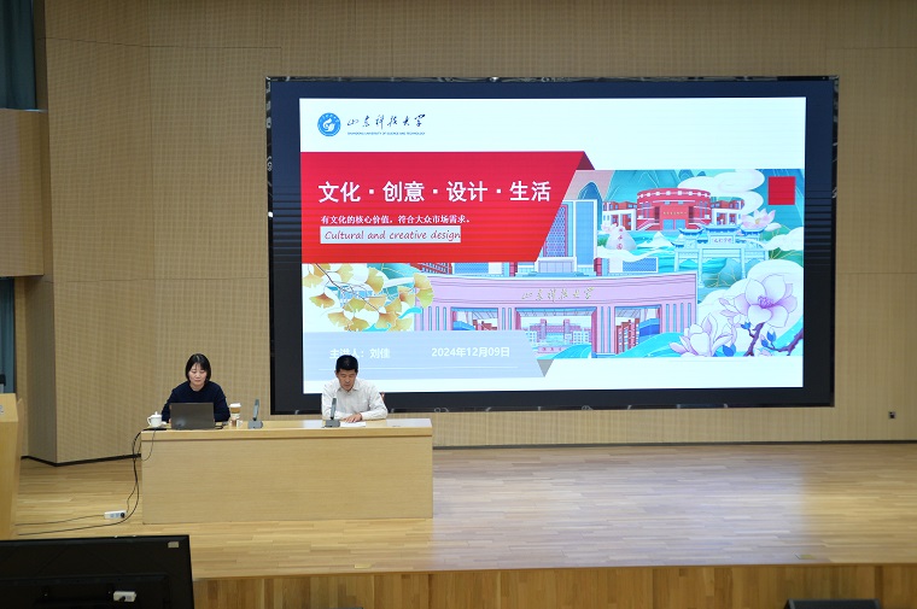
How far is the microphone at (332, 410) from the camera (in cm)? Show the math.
Edges: (333, 397), (333, 427)
True size across the line of sight ≈ 24.2 cm
Apparent size = 427 - 397 = 30 px
Focal length ≈ 1580 px
Depth = focal length * true size / apparent size = 1580 * 24.2 / 30 = 1274.5 cm
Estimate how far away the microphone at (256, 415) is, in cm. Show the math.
Edges: (256, 398), (256, 429)
True size across the line of sight ≈ 24.8 cm
Apparent size = 429 - 398 = 31 px
Depth = focal length * true size / apparent size = 1580 * 24.8 / 31 = 1264.0 cm
